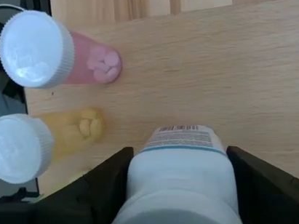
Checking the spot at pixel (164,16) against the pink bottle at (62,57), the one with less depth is the pink bottle at (62,57).
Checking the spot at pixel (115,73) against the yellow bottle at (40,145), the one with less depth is the yellow bottle at (40,145).
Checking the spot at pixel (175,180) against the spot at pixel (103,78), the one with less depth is the spot at pixel (175,180).
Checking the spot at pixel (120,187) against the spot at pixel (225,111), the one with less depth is the spot at pixel (120,187).
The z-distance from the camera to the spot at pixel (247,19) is 122 mm.
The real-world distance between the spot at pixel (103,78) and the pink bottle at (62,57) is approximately 48 mm.
